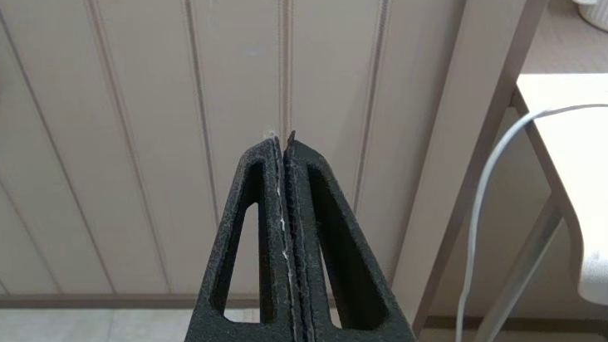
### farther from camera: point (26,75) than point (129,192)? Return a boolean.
false

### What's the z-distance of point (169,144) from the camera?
about 79.8 cm

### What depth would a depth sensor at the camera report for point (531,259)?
about 52.1 cm

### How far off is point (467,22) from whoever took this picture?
about 63.7 cm

